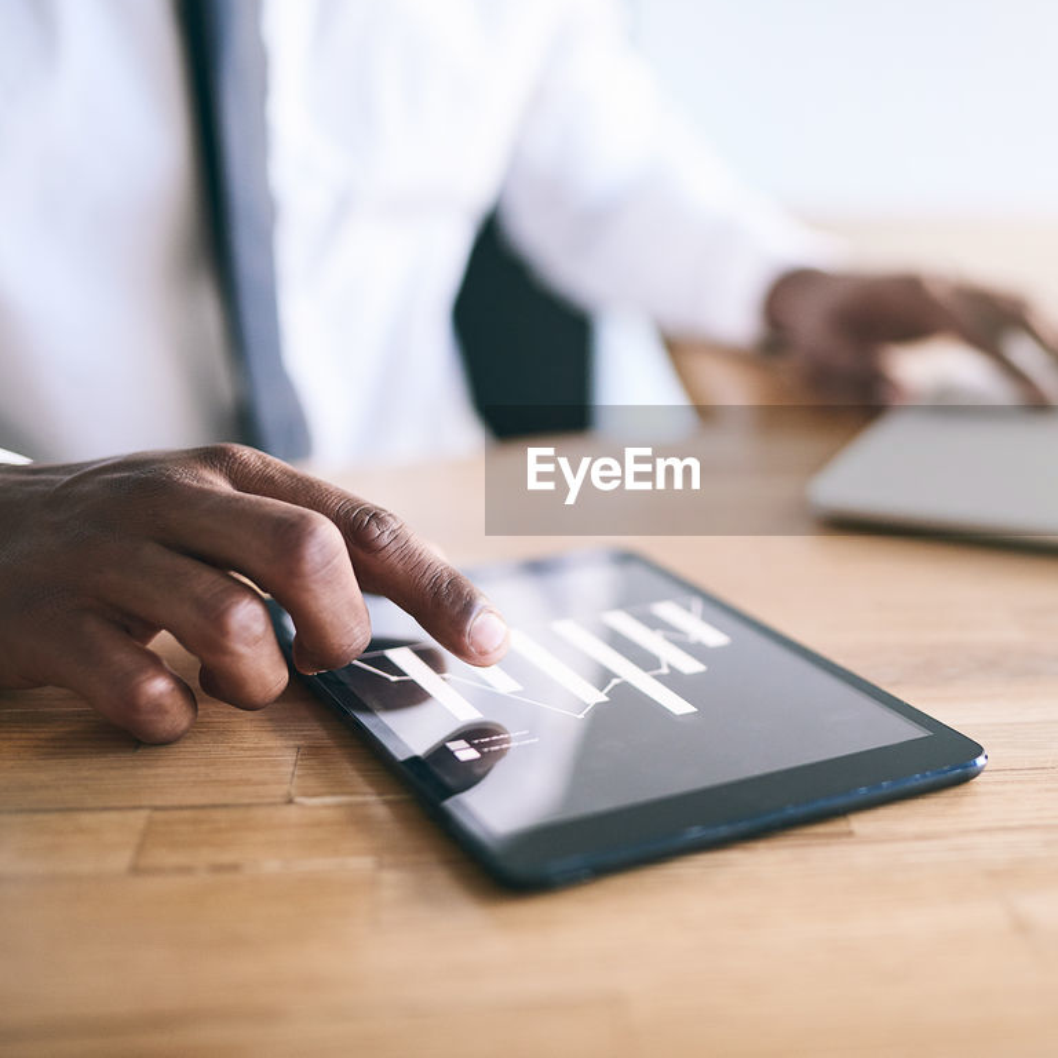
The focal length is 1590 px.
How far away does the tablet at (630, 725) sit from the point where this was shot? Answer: 42.8 centimeters.
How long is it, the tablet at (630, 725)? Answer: 18.1 centimeters.
